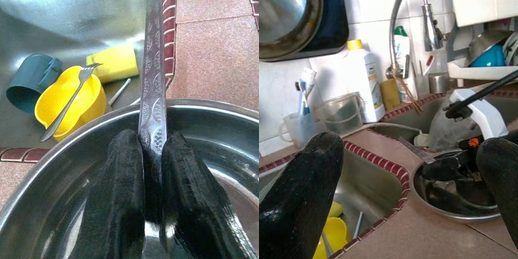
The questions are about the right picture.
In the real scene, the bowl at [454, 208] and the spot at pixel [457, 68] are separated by 0.630 m, point to point.
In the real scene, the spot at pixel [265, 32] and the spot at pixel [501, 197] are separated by 0.525 m, point to point.
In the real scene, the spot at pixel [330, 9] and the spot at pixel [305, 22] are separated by 0.097 m, point to point.
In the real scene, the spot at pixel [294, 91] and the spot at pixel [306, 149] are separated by 0.551 m, point to point.
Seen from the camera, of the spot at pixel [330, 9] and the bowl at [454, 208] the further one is the spot at pixel [330, 9].
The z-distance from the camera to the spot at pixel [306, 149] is 0.081 m.
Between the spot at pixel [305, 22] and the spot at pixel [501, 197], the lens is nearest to the spot at pixel [501, 197].
